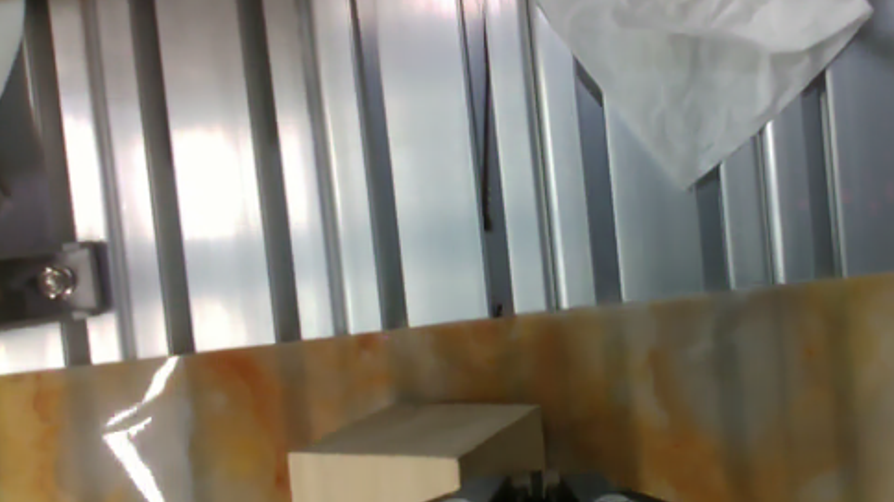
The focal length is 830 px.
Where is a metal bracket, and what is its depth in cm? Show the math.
Pixel: (45, 286)
Opposite edges: (23, 257), (32, 321)
Size in the image = √((32 - 23)² + (321 - 257)²) = 65 px
Actual size ≈ 2.3 cm
Depth = focal length × actual size / size in the image = 830 × 2.3 / 65 = 29.4 cm
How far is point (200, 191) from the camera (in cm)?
30.8
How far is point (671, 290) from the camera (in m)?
0.30
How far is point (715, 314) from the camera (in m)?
0.30
